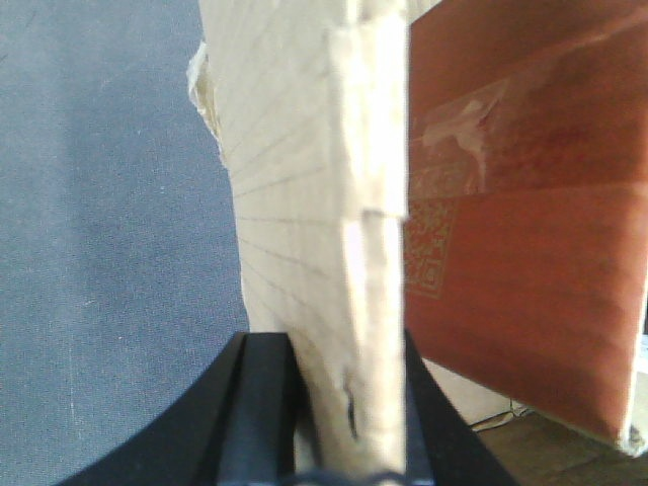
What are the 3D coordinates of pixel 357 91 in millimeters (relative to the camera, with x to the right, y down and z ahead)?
(6, -17, 66)

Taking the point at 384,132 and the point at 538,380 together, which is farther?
the point at 538,380

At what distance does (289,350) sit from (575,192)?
0.092 m

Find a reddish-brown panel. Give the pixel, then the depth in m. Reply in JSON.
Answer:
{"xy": [528, 254], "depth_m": 0.152}

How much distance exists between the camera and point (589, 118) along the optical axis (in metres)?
0.135

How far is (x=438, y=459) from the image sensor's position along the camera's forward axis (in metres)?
0.068

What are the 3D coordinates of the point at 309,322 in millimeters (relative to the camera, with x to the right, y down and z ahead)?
(-1, 19, 91)

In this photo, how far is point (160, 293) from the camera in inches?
16.32

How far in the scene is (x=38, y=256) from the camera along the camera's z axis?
0.405 metres

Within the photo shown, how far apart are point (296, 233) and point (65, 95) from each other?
433 mm

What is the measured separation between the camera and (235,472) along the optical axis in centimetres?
7.1

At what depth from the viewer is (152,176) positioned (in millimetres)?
444

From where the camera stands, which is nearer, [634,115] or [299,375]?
[299,375]

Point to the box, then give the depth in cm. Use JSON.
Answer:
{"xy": [293, 151], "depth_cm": 9.6}

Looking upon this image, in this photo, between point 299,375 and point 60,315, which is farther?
point 60,315

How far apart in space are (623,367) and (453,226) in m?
0.079

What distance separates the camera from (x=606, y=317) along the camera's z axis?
12.5 centimetres

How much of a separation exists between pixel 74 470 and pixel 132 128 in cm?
28.1

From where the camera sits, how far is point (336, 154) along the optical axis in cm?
7.1
